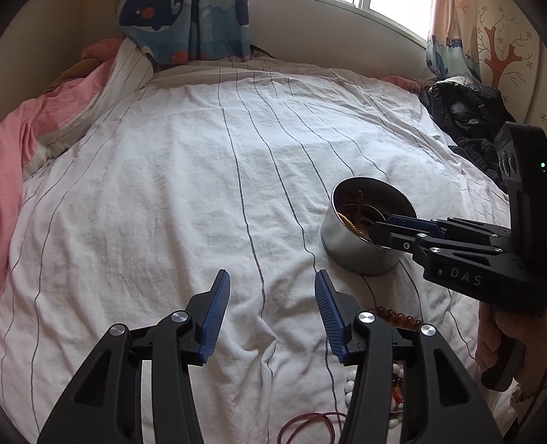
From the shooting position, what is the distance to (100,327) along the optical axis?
0.367 ft

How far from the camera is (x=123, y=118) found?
1.204ft

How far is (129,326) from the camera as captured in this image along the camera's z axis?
4.73 inches

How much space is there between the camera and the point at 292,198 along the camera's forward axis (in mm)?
249

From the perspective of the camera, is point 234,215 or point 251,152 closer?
point 234,215

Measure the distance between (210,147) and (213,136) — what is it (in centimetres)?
4.5

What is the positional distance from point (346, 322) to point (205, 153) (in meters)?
0.27

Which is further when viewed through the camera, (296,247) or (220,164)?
(220,164)

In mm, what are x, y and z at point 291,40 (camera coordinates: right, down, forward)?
(87, -814, 726)

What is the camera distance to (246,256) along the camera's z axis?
18.2 cm

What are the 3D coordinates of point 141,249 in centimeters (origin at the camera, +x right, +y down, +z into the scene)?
(-11.1, 2.4, 15.9)

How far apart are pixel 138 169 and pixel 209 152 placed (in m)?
0.10

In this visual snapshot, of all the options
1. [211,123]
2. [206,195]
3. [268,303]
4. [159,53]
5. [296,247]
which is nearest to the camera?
[268,303]

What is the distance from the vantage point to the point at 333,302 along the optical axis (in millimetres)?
91

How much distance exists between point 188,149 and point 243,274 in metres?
0.20

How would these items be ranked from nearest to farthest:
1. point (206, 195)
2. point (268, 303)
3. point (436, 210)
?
point (268, 303) < point (206, 195) < point (436, 210)

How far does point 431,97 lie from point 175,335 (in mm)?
980

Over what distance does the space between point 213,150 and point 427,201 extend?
0.32 meters

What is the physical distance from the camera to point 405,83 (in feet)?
2.69

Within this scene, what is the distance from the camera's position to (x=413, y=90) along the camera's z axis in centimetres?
81.2

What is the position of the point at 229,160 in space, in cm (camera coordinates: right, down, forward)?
(-5.8, -8.0, 27.3)

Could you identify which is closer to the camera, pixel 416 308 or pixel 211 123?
pixel 416 308

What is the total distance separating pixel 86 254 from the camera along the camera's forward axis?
144 mm
